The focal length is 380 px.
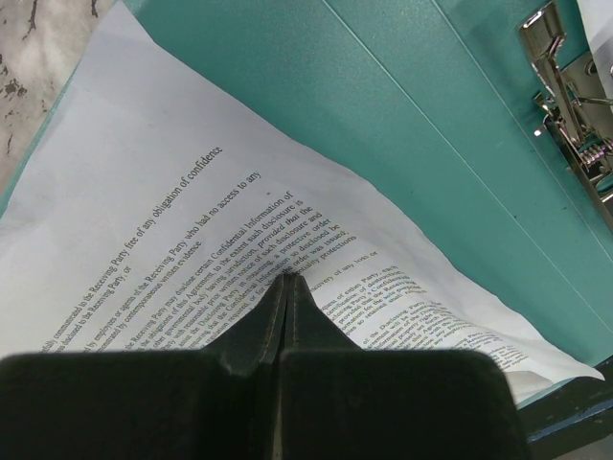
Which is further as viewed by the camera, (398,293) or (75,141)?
(398,293)

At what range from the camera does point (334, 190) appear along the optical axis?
0.127 meters

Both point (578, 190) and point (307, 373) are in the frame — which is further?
point (578, 190)

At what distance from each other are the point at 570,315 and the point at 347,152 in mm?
167

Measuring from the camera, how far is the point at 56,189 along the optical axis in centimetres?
11.3

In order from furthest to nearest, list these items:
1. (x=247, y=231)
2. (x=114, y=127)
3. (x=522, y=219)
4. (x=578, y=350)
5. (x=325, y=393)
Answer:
(x=578, y=350)
(x=522, y=219)
(x=247, y=231)
(x=114, y=127)
(x=325, y=393)

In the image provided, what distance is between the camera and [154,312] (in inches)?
5.45

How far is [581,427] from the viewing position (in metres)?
0.301

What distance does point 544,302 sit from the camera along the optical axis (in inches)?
7.54

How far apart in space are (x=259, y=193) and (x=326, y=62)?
0.044 metres

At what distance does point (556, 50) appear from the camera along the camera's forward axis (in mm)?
110

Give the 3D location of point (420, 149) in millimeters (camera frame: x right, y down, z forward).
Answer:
(38, -29, 127)

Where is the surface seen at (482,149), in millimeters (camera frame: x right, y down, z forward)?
(60, -30, 129)

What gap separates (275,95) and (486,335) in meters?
0.164

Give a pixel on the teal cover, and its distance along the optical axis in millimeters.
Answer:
[383, 115], 118 millimeters

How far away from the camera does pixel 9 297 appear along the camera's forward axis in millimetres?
127

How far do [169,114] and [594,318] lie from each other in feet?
0.781

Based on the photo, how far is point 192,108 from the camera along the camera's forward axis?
0.354ft
